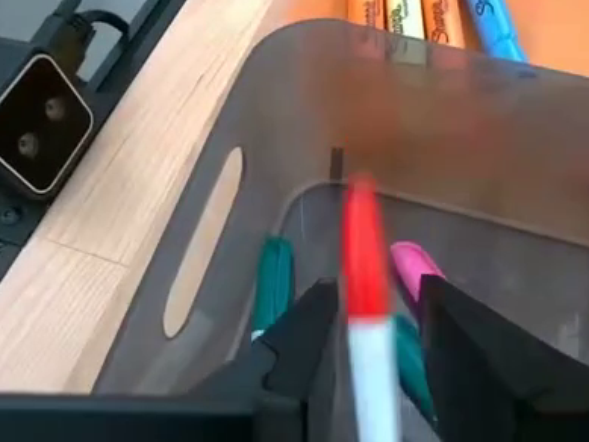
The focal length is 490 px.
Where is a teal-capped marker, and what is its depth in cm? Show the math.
Pixel: (274, 270)
Endpoints: (255, 287), (293, 291)
Size in pixels = sqrt((293 - 255)**2 + (291 - 287)**2) = 38 px
Actual size ~ 1.3 cm
Distance = focal length * actual size / size in pixels = 490 * 1.3 / 38 = 16.8 cm
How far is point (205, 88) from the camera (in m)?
0.23
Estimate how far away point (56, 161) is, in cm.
19.5
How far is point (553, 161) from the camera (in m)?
0.17
